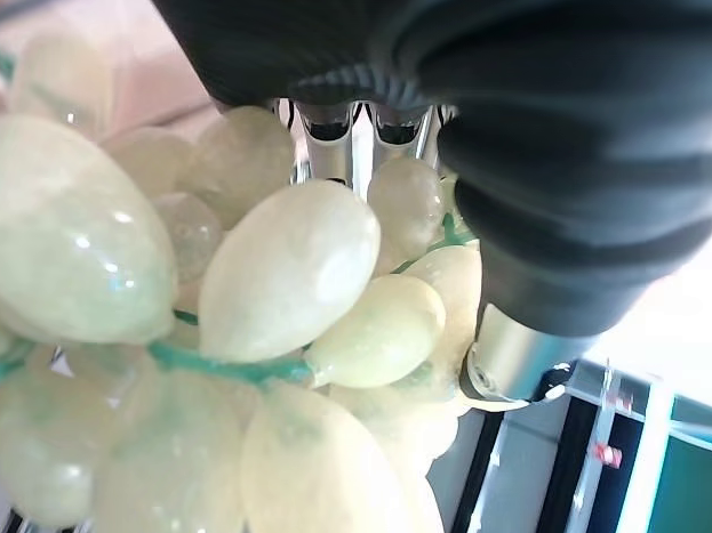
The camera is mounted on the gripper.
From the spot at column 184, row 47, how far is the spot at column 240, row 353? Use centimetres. roughly 6.4 centimeters
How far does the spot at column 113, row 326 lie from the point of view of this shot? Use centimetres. roughly 7.7 centimeters
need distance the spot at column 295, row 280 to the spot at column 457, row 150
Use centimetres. roughly 4.0 centimeters
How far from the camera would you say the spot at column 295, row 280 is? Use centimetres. roughly 7.5 centimeters
